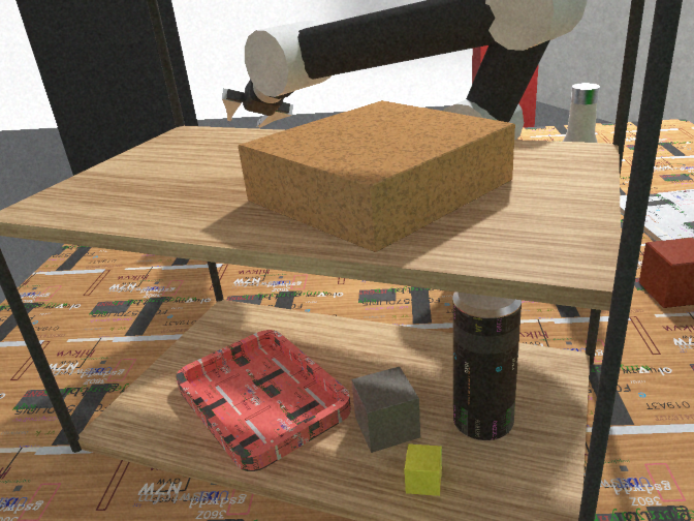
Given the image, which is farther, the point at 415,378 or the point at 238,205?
the point at 415,378

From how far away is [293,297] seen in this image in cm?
75.3

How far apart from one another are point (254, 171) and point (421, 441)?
268 millimetres

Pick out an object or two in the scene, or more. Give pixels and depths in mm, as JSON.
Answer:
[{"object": "tray", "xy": [262, 398], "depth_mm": 568}, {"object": "block", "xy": [386, 408], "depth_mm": 481}, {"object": "can", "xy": [484, 364], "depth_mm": 453}]

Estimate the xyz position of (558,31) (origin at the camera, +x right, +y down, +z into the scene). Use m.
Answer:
(0.208, -0.225, 0.568)

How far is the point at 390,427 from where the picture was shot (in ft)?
1.612

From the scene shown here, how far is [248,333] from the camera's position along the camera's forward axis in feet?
2.204

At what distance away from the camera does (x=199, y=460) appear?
51.2cm

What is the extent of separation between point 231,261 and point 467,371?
8.27 inches

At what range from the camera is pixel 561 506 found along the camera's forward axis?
0.433m

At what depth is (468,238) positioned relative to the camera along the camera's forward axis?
35.3 centimetres

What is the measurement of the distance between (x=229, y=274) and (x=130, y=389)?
24.8 centimetres

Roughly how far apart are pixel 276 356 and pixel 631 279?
1.368 feet

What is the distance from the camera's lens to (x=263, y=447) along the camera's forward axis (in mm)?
495

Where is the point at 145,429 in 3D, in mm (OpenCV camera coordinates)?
(-184, 155, 552)

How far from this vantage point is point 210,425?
532 mm

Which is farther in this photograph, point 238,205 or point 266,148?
point 238,205
